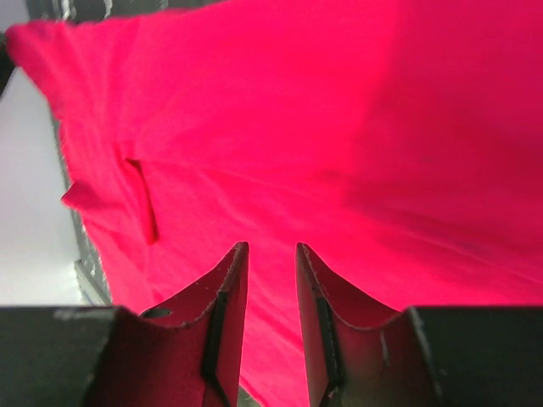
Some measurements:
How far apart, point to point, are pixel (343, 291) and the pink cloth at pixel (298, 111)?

107 millimeters

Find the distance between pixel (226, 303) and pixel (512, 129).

111 millimeters

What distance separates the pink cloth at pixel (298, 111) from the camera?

169 millimeters

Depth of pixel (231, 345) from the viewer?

89 millimeters

